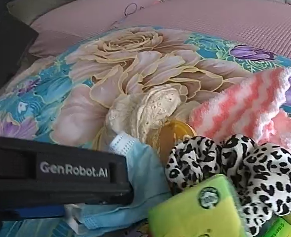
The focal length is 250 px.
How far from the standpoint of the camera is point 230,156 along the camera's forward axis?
0.137 meters

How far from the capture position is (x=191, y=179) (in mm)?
135

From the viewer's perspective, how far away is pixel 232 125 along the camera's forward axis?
0.564 ft

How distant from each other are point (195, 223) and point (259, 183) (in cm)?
3.9

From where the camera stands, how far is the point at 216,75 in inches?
12.37

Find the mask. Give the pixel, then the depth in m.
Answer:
[141,164], 0.163 m

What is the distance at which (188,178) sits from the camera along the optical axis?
0.135 metres

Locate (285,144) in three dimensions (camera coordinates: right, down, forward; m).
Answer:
(0.090, 0.014, 0.140)

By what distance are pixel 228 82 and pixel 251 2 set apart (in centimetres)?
48.4

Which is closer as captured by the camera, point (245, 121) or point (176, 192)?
point (176, 192)

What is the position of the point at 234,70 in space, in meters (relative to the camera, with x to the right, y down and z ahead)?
(0.116, -0.069, 0.319)

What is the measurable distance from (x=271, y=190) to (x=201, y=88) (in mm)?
203

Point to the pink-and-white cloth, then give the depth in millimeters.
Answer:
[244, 108], 174 millimeters

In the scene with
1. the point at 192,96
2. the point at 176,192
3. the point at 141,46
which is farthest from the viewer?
the point at 141,46

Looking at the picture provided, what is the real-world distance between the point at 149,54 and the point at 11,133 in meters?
0.235

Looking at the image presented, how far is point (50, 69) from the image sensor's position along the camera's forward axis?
0.434 meters

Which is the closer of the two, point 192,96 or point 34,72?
point 192,96

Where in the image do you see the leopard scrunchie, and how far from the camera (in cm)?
(253, 172), 11.9 cm

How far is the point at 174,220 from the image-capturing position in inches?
4.17

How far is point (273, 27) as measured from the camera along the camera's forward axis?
0.463 meters
